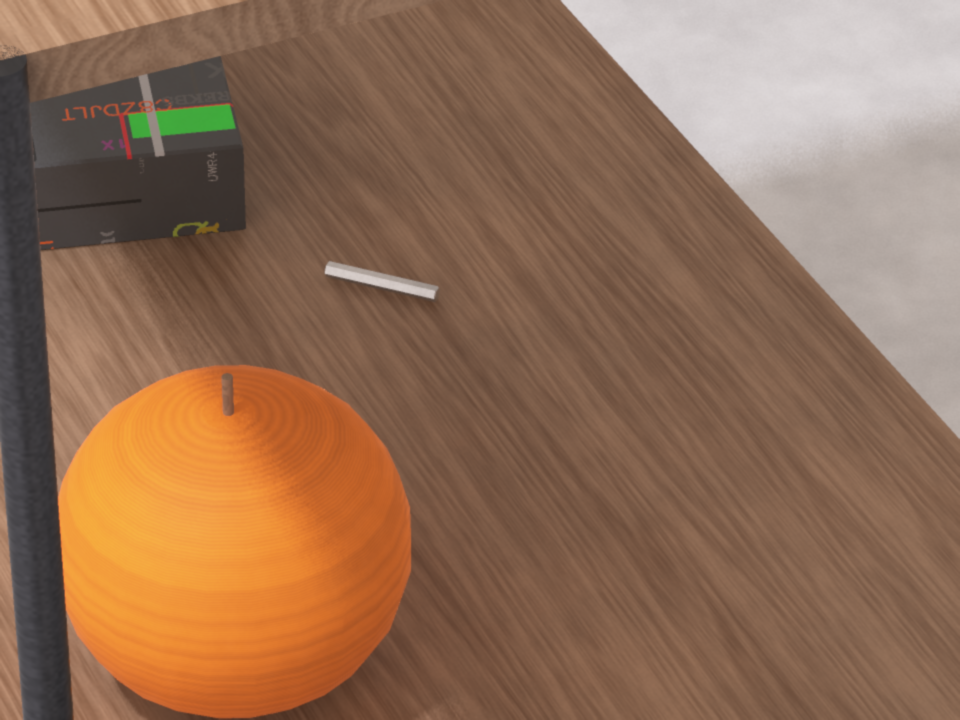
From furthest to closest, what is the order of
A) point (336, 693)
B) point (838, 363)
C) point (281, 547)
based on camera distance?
point (838, 363), point (336, 693), point (281, 547)

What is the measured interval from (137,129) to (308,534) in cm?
21.4

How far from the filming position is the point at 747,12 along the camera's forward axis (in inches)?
64.31

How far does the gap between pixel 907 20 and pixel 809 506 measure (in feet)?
2.390

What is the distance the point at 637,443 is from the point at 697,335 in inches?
1.89

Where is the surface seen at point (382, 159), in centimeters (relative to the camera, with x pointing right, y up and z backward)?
(-2.7, 5.6, -104.8)

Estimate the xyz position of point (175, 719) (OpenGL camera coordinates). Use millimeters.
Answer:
(-70, -83, -870)

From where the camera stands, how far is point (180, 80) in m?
1.027

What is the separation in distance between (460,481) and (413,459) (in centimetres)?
1.4

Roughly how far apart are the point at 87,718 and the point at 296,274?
0.177 meters

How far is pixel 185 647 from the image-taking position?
828 mm

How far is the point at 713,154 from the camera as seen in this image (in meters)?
1.549

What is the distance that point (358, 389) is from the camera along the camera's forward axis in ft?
3.172

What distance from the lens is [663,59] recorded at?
5.261ft

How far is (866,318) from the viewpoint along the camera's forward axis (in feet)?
4.798

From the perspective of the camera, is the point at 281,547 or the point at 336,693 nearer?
the point at 281,547

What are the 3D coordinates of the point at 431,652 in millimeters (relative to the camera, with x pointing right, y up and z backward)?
(-11, -69, -889)

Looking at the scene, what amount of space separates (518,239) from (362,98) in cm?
8.0

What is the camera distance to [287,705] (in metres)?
0.849

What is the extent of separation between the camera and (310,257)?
1.011 metres

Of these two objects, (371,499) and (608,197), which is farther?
(608,197)

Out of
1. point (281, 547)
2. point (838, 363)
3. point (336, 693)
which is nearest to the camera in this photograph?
point (281, 547)

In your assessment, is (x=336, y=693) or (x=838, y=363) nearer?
(x=336, y=693)
